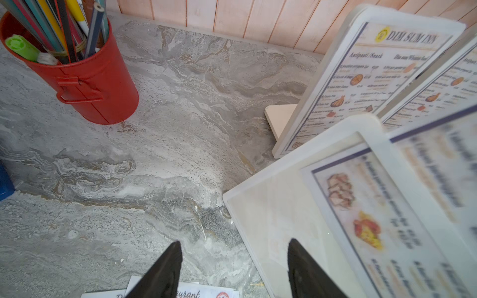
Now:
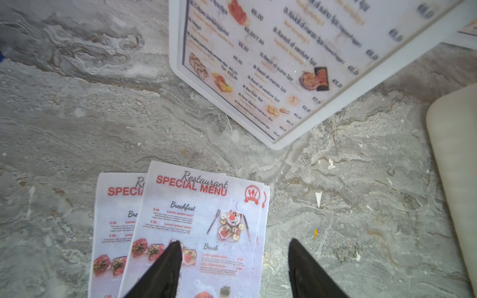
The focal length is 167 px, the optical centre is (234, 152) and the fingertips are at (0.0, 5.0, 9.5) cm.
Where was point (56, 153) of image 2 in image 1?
[44, 277]
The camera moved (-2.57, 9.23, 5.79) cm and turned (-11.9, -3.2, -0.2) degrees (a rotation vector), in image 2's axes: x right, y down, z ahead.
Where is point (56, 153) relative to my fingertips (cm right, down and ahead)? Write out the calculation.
Same point in image 1: (44, 277)
Lens distortion: small, but non-square pixels can throw off triangulation
Estimated depth ≈ 17.6 cm
Right of the camera = (x - centre x) * depth / focal length = (56 - 234) * 17.6 / 167 = -18.8 cm
Down from the camera = (y - centre y) * depth / focal length = (153 - 152) * 17.6 / 167 = 0.1 cm
Offset = (right, down, depth) - fingertips = (-18.8, 0.1, 17.6) - (0.0, 5.0, 9.5) = (-18.8, -4.9, 8.1) cm
Between the fingers? no
